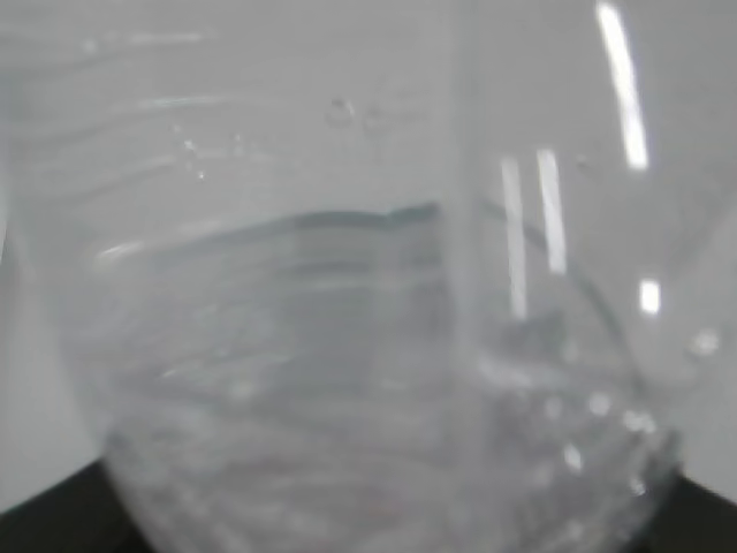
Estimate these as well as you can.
> i need the depth for the spot at pixel x=7, y=391
Report lengths in meters.
about 0.396 meters
> In this picture, how far from the camera is the spot at pixel x=29, y=476 (meters)?
about 0.379 meters
> Tell me the distance from the camera to the spot at pixel x=1, y=259. Report lengths in meters.
about 0.416 meters
> distance camera the spot at pixel x=16, y=492
Report lengths in meters.
about 0.378 meters
